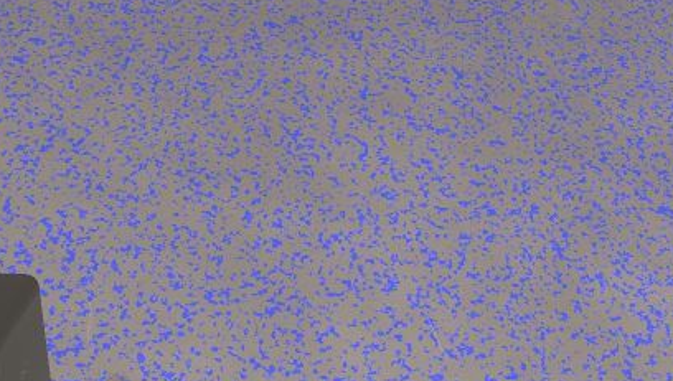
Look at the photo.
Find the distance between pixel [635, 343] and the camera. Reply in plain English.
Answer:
Roughly 37.5 centimeters from the viewpoint.
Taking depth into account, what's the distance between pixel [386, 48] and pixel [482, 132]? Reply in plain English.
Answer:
My estimate is 7.1 centimeters.
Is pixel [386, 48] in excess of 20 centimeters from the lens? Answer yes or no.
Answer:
yes
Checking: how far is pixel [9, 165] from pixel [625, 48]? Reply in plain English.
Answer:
Around 32.7 centimeters, point to point.
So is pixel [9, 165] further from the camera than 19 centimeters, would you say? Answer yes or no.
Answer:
yes
